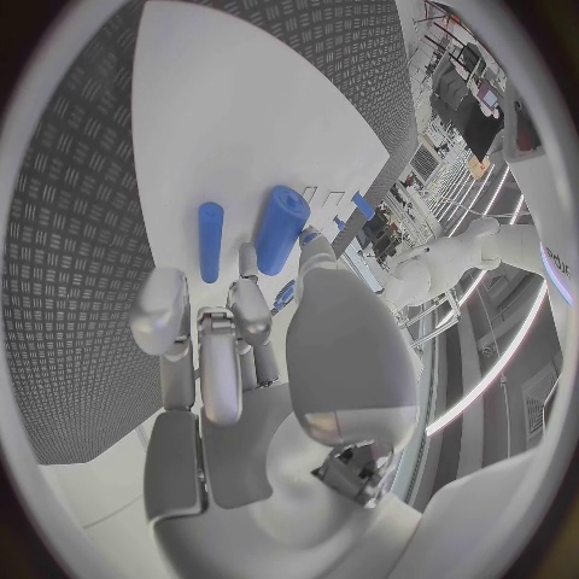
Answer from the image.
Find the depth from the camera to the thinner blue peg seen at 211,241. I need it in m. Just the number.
0.087

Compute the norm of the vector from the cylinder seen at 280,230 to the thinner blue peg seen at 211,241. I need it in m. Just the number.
0.050

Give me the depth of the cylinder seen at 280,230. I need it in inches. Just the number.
4.6

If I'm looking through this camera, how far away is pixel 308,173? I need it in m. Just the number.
0.127

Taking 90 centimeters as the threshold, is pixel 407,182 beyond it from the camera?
yes

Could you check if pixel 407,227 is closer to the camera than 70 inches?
yes

